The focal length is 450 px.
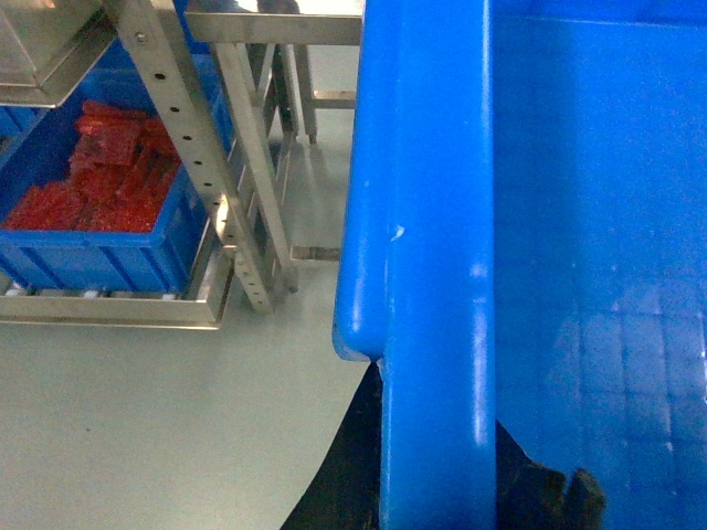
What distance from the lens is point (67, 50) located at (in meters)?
0.42

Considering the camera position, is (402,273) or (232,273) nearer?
(402,273)

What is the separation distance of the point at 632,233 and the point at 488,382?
209 mm

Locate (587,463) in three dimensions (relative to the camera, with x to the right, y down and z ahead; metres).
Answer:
(0.100, 0.085, 0.200)

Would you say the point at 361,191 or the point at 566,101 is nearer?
the point at 361,191

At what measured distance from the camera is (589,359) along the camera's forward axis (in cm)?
21.4

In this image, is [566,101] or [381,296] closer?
[381,296]

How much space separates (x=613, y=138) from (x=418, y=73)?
21.9cm

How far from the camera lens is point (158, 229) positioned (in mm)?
733

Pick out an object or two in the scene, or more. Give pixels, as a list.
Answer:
- grey floor (145, 432)

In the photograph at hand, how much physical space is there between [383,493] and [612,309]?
0.20 m

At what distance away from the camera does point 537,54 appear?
25.3 centimetres

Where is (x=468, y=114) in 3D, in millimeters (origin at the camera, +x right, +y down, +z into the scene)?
(16, -24, 67)

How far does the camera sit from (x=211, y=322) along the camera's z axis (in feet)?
2.88

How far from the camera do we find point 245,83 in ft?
2.04

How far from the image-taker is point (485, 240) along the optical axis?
6.4 centimetres

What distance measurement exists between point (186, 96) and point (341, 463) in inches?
23.34

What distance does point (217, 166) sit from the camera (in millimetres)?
692
